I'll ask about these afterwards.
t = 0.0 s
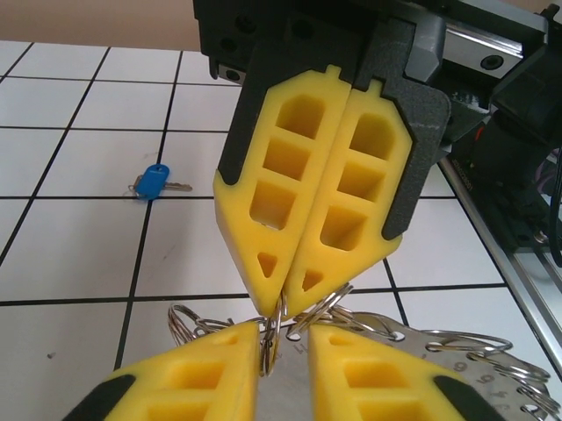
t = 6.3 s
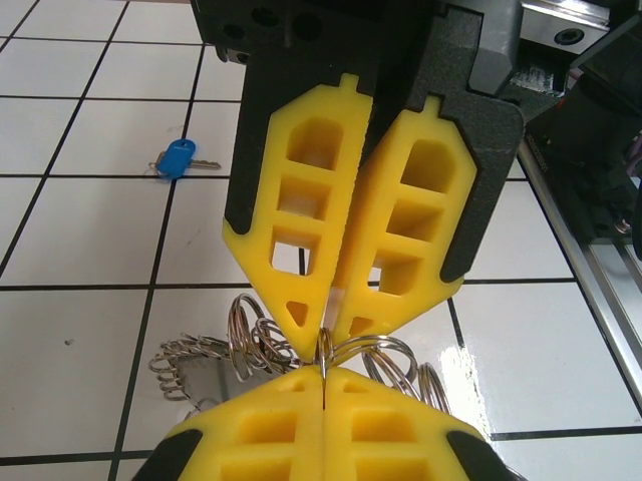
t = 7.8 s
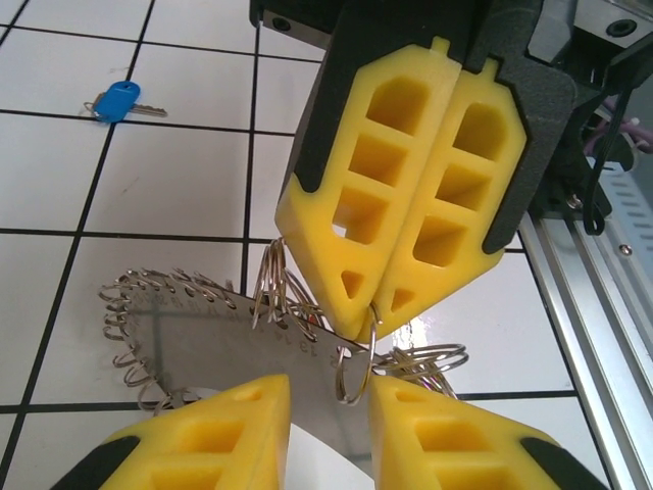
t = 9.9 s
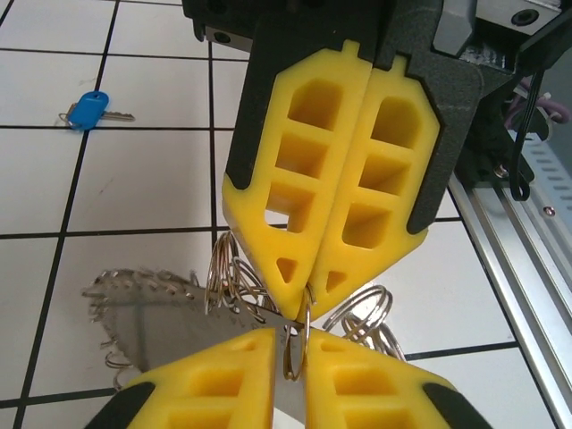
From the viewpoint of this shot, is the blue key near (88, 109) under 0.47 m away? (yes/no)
Yes

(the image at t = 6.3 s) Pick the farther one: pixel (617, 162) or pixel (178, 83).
The farther one is pixel (178, 83).

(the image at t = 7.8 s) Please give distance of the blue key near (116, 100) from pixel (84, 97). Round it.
The distance is about 0.03 m.

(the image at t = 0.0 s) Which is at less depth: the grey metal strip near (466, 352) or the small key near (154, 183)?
The grey metal strip is the nearer one.

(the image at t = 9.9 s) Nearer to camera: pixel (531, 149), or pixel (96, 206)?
The nearer one is pixel (96, 206).

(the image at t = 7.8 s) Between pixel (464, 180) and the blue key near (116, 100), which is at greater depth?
That would be the blue key near (116, 100).

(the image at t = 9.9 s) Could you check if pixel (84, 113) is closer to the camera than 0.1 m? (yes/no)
No

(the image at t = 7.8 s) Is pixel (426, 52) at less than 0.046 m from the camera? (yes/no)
No

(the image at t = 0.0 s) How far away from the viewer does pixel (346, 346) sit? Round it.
Maybe 0.08 m.

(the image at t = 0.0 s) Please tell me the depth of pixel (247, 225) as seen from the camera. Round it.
It's 0.09 m away.

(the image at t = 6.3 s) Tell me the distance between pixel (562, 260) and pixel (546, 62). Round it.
Approximately 0.24 m.

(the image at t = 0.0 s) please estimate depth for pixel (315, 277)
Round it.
Pixel (315, 277) sits about 0.09 m away.

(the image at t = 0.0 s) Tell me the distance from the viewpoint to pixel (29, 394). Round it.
It's about 0.20 m away.

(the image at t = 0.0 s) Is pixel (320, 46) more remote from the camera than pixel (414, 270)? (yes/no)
No

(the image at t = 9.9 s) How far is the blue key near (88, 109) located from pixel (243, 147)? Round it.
They're about 0.27 m apart.

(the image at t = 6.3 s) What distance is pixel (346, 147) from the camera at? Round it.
It's 0.08 m away.

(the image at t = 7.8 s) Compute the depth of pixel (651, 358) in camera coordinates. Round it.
It's about 0.26 m away.

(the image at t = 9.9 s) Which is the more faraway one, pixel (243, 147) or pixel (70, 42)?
Pixel (70, 42), by depth.

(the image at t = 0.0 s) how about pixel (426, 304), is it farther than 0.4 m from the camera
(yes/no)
No

